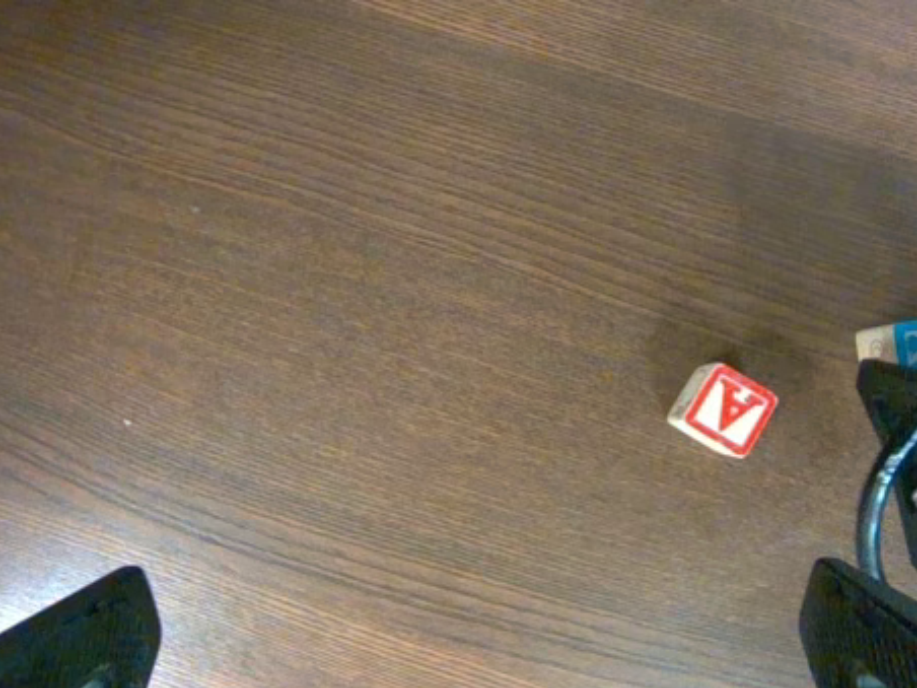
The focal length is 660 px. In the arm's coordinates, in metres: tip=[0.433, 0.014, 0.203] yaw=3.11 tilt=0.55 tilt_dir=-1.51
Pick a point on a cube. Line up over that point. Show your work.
Cube: pixel (723, 406)
Where the gripper would land: (506, 481)
Gap right in the image ≈ 0.090 m
Gap up in the image ≈ 0.034 m
Image right, in the arm's axes = (cos(yaw), sin(yaw)) = (cos(3.11), sin(3.11)) = (-1.000, 0.032)
Image up, in the arm's axes = (-sin(yaw), cos(yaw)) = (-0.032, -1.000)
Move = gap right * image right + gap up * image up = 0.090 * (-1.000, 0.032) + 0.034 * (-0.032, -1.000) = (-0.091, -0.031) m
Goal = tip + move = (0.433, 0.014) + (-0.091, -0.031) = (0.342, -0.017) m
Length of the move = sqrt((-0.091)^2 + (-0.031)^2) = 0.096 m
Lined up before the move (within 0.02 m)? 0.096 >= 0.02, so no
